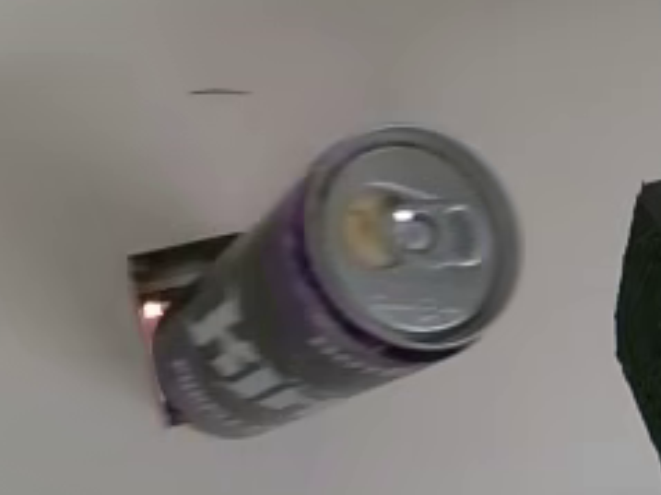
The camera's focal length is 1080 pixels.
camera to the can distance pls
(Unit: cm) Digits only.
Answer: 24.8
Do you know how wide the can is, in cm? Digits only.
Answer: 5.1
